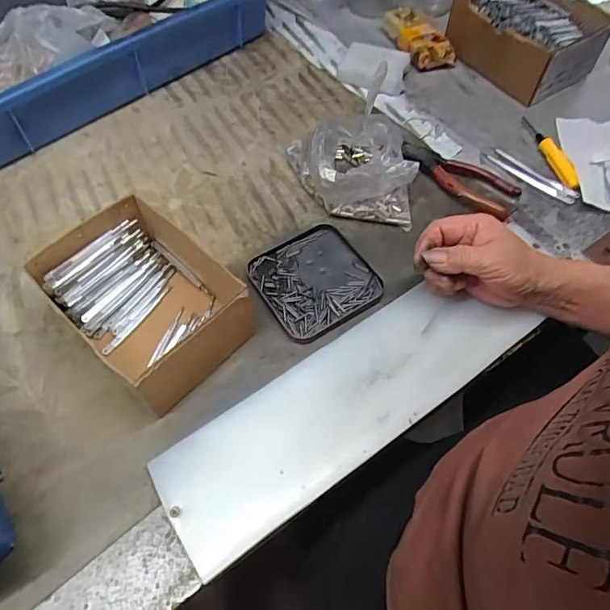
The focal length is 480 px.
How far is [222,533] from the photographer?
33.5cm

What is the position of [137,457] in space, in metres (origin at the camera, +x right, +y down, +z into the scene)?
(-0.129, 0.117, 0.369)

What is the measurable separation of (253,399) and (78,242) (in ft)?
0.647

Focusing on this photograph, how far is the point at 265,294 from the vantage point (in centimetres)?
43.6

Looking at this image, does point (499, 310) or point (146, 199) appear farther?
point (146, 199)

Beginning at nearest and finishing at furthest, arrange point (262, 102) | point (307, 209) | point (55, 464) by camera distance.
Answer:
point (55, 464)
point (307, 209)
point (262, 102)

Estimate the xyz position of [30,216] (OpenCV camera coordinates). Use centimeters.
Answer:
(-27.9, -9.0, 48.5)

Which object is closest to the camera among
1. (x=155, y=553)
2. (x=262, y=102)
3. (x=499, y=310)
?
(x=155, y=553)

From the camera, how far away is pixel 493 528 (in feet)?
0.844

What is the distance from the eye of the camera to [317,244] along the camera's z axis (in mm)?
468

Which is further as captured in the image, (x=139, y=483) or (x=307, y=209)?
(x=307, y=209)

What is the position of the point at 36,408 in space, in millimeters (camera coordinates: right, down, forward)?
(-217, 84, 388)

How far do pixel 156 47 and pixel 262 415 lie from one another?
1.453 feet

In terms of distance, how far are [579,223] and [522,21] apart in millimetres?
244

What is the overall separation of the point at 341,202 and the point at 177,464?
280 mm

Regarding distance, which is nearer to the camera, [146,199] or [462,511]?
[462,511]

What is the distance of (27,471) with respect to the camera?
364 millimetres

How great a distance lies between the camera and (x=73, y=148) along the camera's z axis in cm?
53.6

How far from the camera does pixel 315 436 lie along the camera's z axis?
1.201 ft

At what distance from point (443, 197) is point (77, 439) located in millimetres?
402

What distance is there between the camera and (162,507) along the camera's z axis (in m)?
0.347

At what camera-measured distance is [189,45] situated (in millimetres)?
583

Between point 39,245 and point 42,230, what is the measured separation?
20 millimetres
